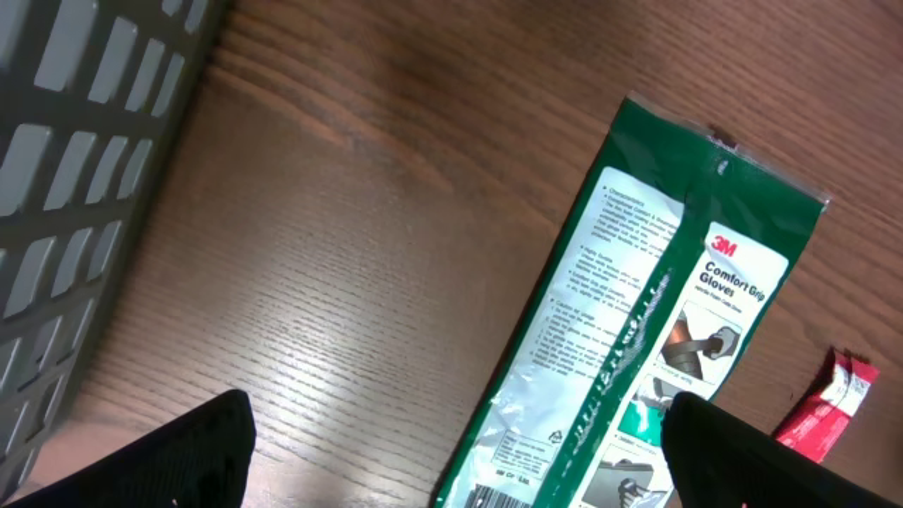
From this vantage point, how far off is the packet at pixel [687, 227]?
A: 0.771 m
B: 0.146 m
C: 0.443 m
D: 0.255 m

D

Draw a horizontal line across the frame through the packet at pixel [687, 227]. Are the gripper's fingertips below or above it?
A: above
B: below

B

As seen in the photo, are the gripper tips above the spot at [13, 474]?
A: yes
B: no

A

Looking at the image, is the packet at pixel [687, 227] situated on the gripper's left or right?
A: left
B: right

B

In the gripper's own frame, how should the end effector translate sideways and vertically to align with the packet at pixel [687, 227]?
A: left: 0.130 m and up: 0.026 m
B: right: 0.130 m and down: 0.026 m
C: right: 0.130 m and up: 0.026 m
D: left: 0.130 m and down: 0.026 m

B

